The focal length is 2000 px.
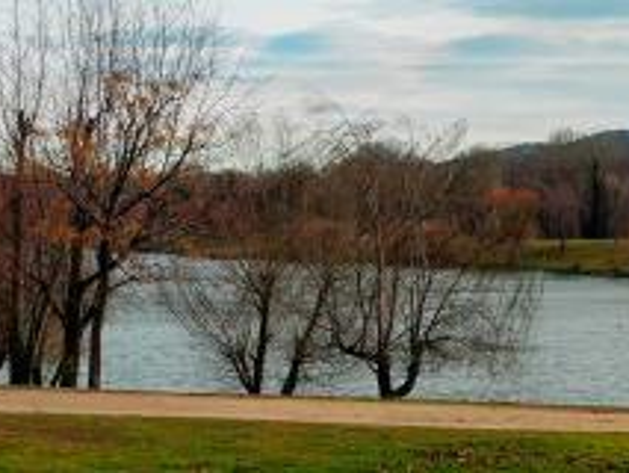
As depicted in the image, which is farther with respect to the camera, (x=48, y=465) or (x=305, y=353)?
(x=305, y=353)

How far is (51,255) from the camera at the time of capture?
135 ft

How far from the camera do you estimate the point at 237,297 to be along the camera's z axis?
1777 inches

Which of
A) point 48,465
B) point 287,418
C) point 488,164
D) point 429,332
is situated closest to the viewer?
point 48,465

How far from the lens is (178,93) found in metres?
39.2

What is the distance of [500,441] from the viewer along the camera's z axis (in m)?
24.2

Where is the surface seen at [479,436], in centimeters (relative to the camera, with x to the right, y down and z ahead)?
(205, 248, 2479)

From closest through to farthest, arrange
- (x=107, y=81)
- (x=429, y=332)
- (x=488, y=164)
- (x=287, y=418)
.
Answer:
(x=287, y=418) → (x=107, y=81) → (x=429, y=332) → (x=488, y=164)

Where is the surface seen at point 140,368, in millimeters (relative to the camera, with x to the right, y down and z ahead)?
(-4537, 3426, 52327)

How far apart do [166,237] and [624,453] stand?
18.8m

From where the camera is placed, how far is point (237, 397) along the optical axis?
30803 millimetres

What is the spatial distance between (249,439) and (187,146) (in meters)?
16.5

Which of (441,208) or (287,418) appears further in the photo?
(441,208)

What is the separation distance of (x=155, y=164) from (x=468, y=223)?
12416 millimetres

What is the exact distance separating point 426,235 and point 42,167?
10.8 m

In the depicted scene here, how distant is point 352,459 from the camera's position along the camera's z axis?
22201 mm

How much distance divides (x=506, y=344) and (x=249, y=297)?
6548 millimetres

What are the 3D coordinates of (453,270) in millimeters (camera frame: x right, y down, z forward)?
(3250, 795, 46764)

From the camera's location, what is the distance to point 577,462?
2259 cm

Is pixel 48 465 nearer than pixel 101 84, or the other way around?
pixel 48 465

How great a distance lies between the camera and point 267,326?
4427 centimetres

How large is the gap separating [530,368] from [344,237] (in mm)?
9935

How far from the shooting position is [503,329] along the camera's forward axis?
154 feet
